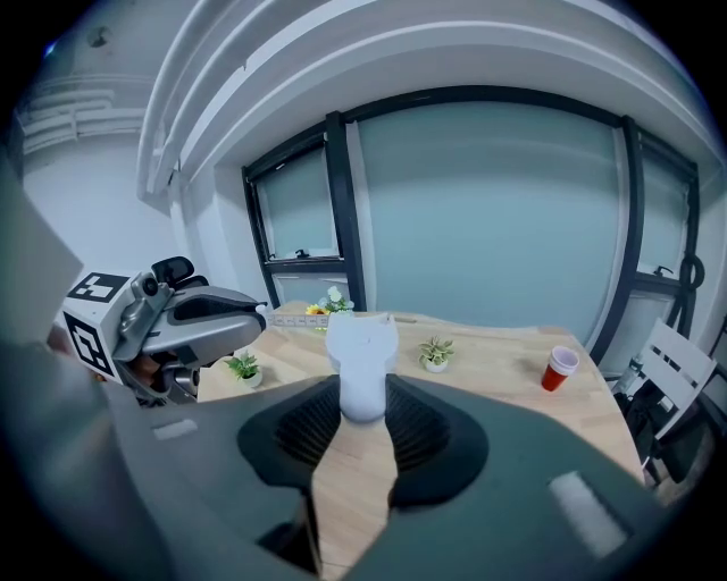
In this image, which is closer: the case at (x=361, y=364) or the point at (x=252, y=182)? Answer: case at (x=361, y=364)
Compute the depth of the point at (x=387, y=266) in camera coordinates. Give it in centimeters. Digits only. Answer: 101.7
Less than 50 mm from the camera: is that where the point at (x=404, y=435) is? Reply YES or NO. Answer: NO.
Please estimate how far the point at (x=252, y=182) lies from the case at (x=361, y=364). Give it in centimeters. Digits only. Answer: 163.0
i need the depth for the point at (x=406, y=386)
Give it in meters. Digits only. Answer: 0.089
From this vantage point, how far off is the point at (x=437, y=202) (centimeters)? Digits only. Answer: 76.1
